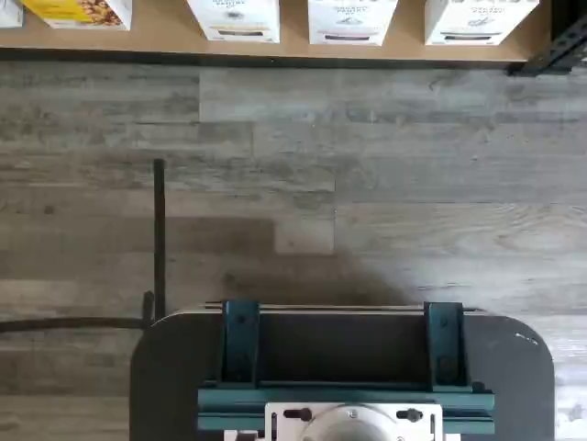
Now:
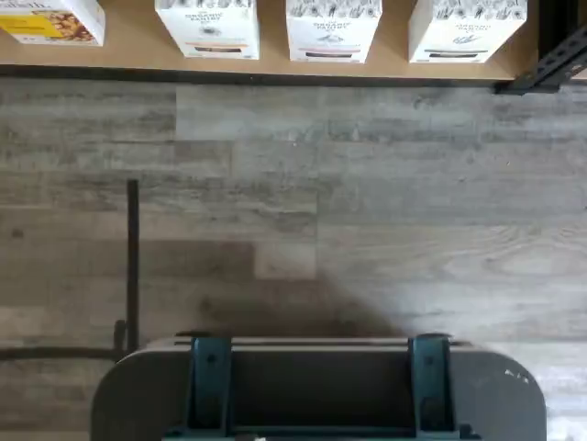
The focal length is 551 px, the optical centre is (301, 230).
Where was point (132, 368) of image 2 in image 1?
[167, 329]
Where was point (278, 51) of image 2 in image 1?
[298, 35]
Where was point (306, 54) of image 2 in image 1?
[326, 37]
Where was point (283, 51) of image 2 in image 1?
[303, 35]
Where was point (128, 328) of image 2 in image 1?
[156, 299]
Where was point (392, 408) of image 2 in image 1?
[408, 367]
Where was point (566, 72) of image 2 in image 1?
[577, 54]
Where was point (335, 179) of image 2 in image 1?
[352, 158]
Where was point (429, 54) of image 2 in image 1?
[445, 37]
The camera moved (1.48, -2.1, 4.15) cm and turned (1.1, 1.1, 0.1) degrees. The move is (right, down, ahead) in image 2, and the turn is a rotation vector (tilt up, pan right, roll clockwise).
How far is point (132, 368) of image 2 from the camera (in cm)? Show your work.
Match in image 1: (167, 329)
Lens distortion: small
Without the rotation = (167, 329) rotated by (-1.1, -1.1, -0.1) degrees = (155, 341)
Shift in y = 341 - 368 = -27 px
Pixels from centre = 341 - 230 = 111 px
Depth = (focal length · move down - pixels from centre · move ahead) / shift = (551 · (-2.1) - 111 · 4.15) / (-27) = (-1157.1 - 460.65) / (-27) = -1617.75 / (-27) = 59.9 cm
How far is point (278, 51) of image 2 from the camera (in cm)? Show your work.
Match in image 1: (298, 35)
Lens distortion: small
Without the rotation = (298, 35) rotated by (-1.1, -1.1, -0.1) degrees = (287, 47)
Shift in x = 287 - 278 = 9 px, too small to triangulate
Depth ≈ 88.9 cm
